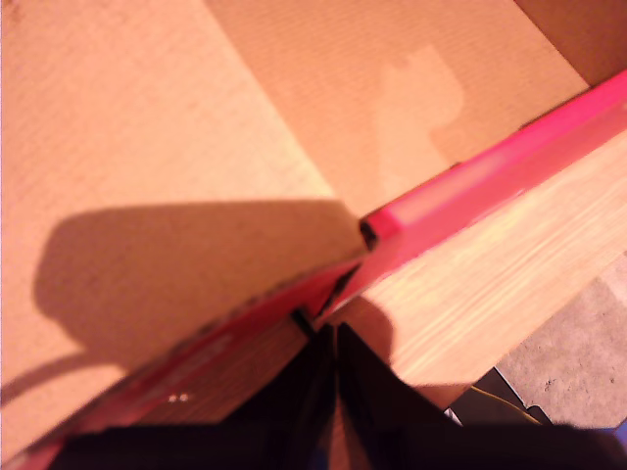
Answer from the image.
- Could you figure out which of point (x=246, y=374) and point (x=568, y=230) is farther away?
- point (x=568, y=230)
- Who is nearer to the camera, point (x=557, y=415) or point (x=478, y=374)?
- point (x=478, y=374)
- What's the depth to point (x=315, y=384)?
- 0.094 m
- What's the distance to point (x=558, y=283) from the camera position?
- 0.210 m
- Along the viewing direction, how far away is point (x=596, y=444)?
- 0.054 m
